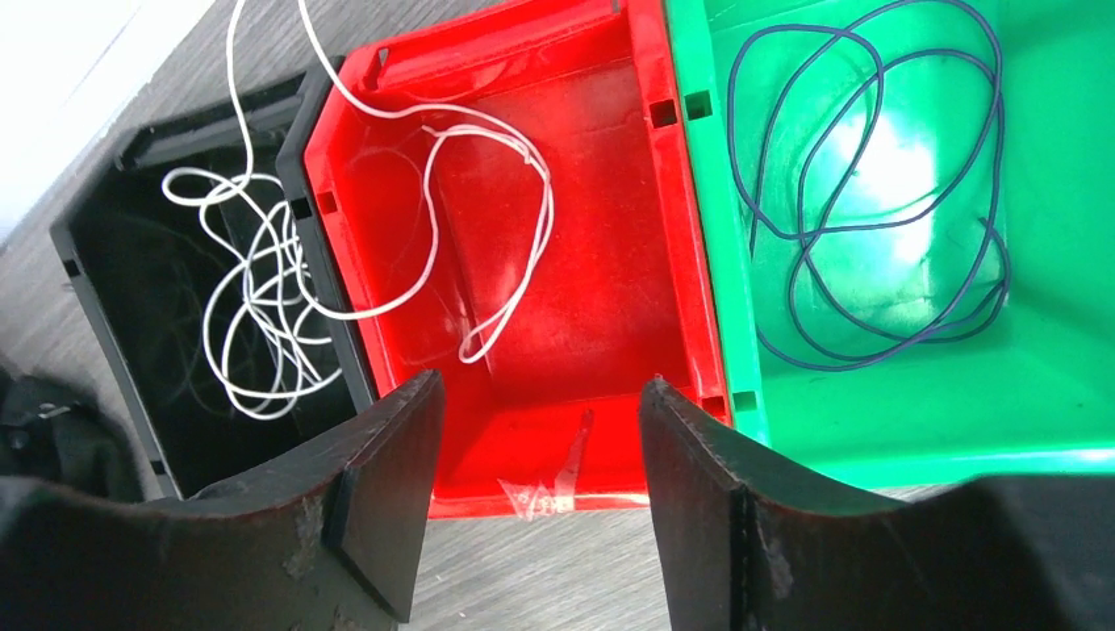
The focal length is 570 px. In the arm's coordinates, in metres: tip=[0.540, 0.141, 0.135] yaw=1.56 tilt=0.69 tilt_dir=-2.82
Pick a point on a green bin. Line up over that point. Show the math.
Green bin: at (993, 404)
Going straight down, the gripper lands at: (608, 307)
Offset right in the image ~ 0.135 m
Offset up in the image ~ -0.018 m
Image right, in the arm's axes = (cos(yaw), sin(yaw)) = (cos(1.56), sin(1.56)) = (0.011, 1.000)
Image up, in the arm's axes = (-sin(yaw), cos(yaw)) = (-1.000, 0.011)
Move = offset right * image right + offset up * image up = 0.135 * (0.011, 1.000) + (-0.018) * (-1.000, 0.011) = (0.019, 0.135) m
New position = tip + move = (0.540, 0.141) + (0.019, 0.135) = (0.559, 0.276) m
Distance to move = sqrt(0.019**2 + 0.135**2) = 0.136 m
Lined up already (within 0.02 m)? 0.136 >= 0.02, so no
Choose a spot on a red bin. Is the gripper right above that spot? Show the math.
Red bin: at (559, 65)
Going straight down, the gripper lands at: (608, 307)
Offset right in the image ~ -0.017 m
Offset up in the image ~ 0.099 m
Image right, in the arm's axes = (cos(yaw), sin(yaw)) = (cos(1.56), sin(1.56)) = (0.011, 1.000)
Image up, in the arm's axes = (-sin(yaw), cos(yaw)) = (-1.000, 0.011)
Move = offset right * image right + offset up * image up = -0.017 * (0.011, 1.000) + 0.099 * (-1.000, 0.011) = (-0.099, -0.016) m
New position = tip + move = (0.540, 0.141) + (-0.099, -0.016) = (0.441, 0.125) m
Distance to move = sqrt((-0.099)**2 + (-0.016)**2) = 0.100 m
Lined up (within 0.02 m)? 0.100 >= 0.02, so no
